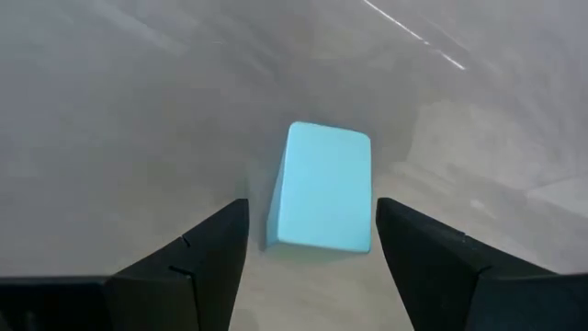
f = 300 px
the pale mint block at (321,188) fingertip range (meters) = 0.020
